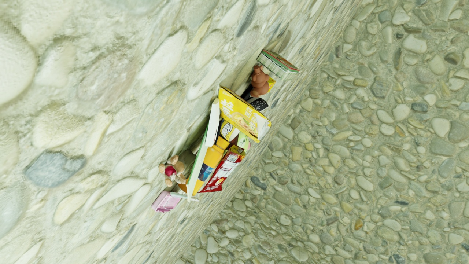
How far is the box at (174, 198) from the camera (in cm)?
119.1
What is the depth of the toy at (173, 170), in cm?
95.5
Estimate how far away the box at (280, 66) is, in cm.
114.8
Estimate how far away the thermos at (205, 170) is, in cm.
121.9
